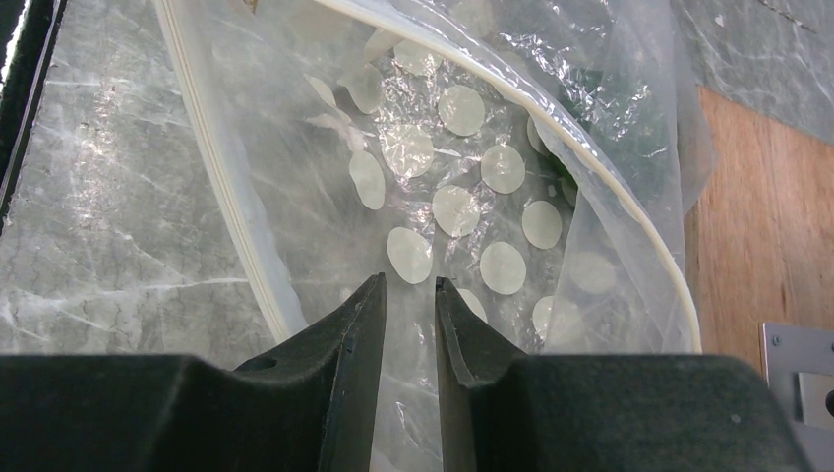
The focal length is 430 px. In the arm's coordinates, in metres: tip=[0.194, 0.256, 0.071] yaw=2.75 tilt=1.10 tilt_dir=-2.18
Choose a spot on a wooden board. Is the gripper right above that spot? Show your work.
Wooden board: at (759, 220)
Spot straight below the gripper: (361, 295)
Gap right in the picture ~ 0.306 m
Gap up in the picture ~ 0.060 m
Picture right, in the arm's axes = (cos(yaw), sin(yaw)) = (cos(2.75), sin(2.75)) = (-0.924, 0.382)
Picture up, in the arm's axes = (-sin(yaw), cos(yaw)) = (-0.382, -0.924)
Move = gap right * picture right + gap up * picture up = 0.306 * (-0.924, 0.382) + 0.060 * (-0.382, -0.924) = (-0.306, 0.061) m
New position = tip + move = (0.194, 0.256) + (-0.306, 0.061) = (-0.112, 0.317) m
Length of the move = sqrt((-0.306)**2 + 0.061**2) = 0.312 m
Lined up (within 0.02 m)? 0.312 >= 0.02, so no
